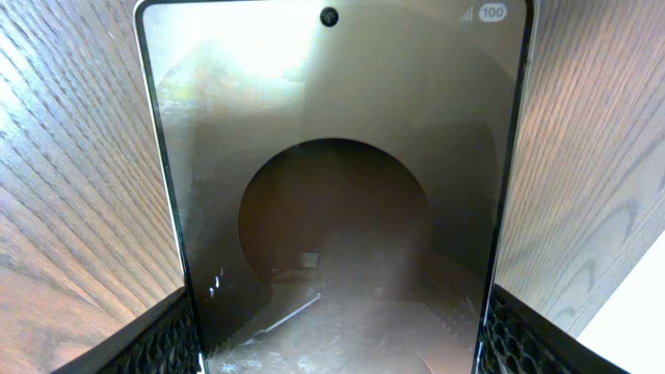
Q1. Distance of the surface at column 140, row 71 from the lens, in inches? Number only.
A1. 5.0

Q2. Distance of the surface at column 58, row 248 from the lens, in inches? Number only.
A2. 6.5

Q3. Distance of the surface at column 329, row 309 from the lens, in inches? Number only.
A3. 3.5

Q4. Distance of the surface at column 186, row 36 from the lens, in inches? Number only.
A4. 2.7

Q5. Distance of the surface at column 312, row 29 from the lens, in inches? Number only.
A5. 2.6

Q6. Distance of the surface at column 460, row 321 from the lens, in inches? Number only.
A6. 3.4

